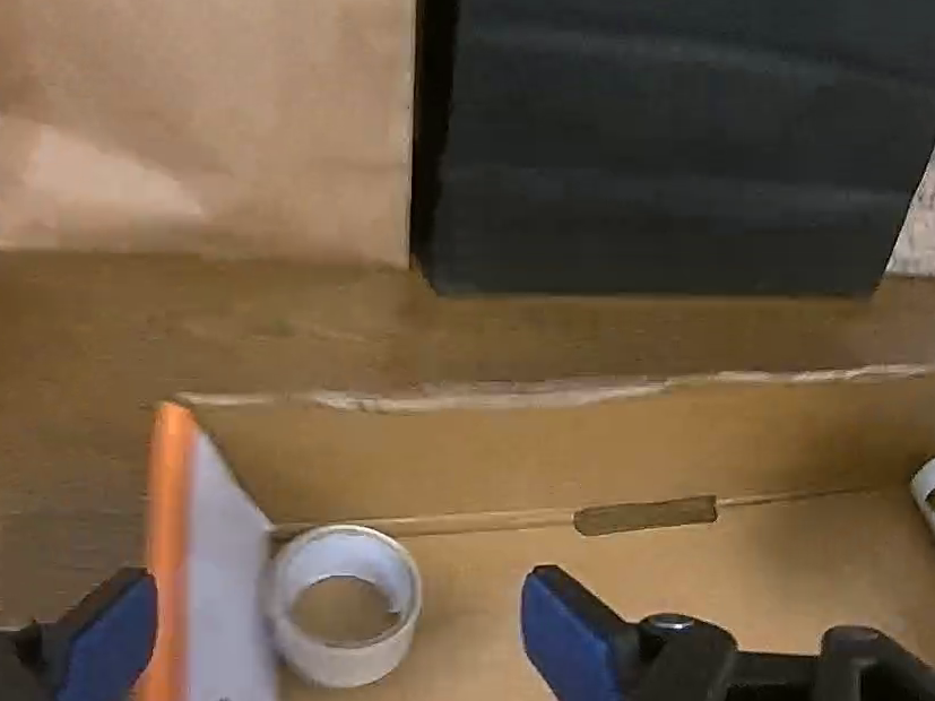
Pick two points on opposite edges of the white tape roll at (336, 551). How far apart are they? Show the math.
Real span ≈ 5.0 cm
Edge pixels: (343, 525), (343, 686)
Span in pixels = 686 − 525 = 161 px
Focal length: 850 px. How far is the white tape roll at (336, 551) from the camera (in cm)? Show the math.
Distance from the camera = focal length × real span ÷ span in pixels = 850 × 5.0 ÷ 161 = 26.4 cm
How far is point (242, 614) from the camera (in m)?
0.234
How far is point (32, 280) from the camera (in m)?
0.385
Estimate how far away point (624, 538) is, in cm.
28.9
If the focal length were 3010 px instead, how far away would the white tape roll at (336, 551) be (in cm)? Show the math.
Distance from the camera = focal length × real span ÷ span in pixels = 3010 × 5.0 ÷ 161 = 93.5 cm
